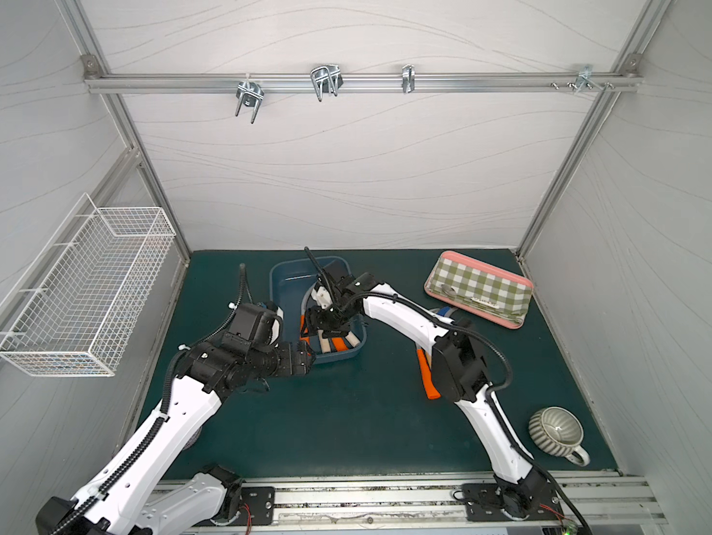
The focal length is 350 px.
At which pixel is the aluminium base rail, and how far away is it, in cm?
(483, 500), 75.1 cm
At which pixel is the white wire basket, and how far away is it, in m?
(73, 309), 0.690 m
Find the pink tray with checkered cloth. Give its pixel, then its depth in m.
(483, 288), 1.132 m
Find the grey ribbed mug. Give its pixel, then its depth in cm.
(557, 430), 84.9 cm
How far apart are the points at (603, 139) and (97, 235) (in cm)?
123.9
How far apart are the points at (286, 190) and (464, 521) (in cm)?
97.0
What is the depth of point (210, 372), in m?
0.501
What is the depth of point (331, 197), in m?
1.111
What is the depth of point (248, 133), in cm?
94.0
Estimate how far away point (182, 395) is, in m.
0.477
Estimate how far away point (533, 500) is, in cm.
65.4
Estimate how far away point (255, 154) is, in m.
0.986
